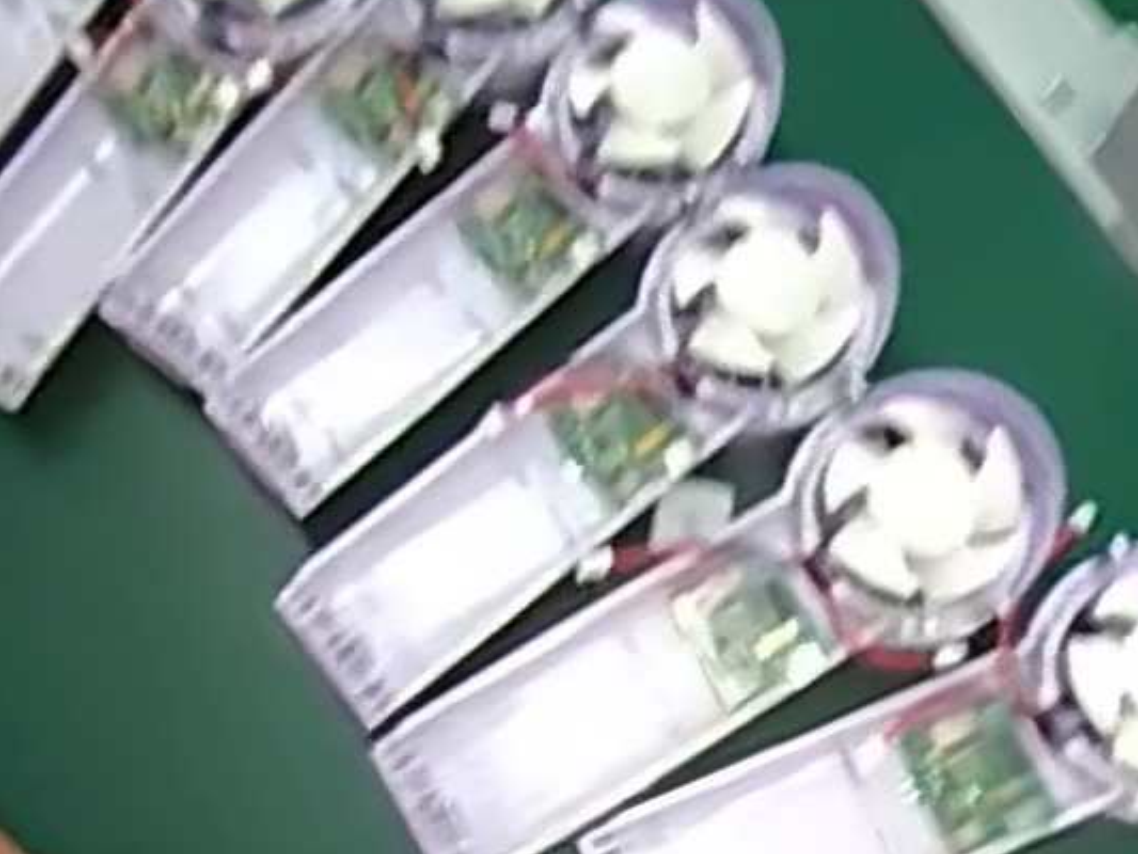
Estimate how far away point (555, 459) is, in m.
0.404
